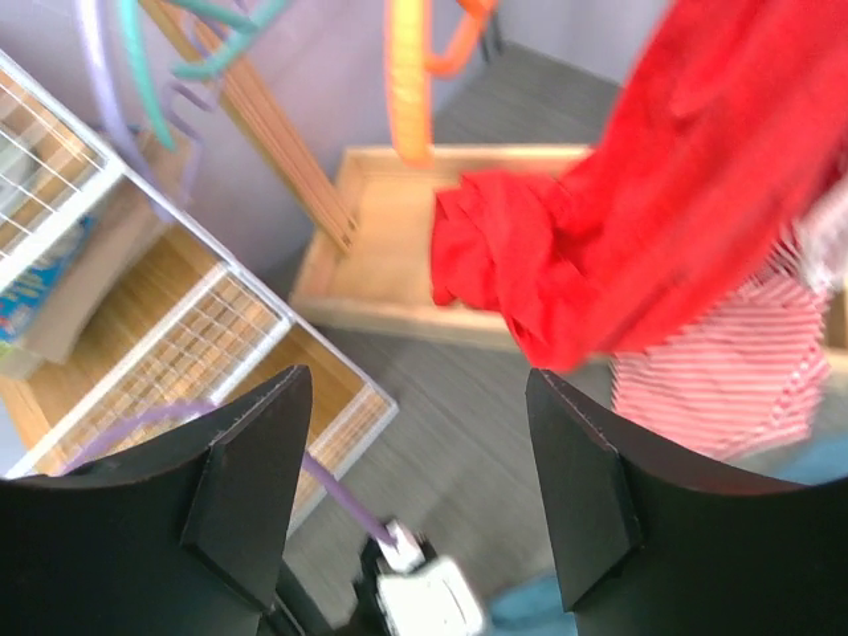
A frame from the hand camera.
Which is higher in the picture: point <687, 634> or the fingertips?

the fingertips

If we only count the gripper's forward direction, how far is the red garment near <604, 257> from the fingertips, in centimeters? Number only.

25.9

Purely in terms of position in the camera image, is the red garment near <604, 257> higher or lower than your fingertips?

higher

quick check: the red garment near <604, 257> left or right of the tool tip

right

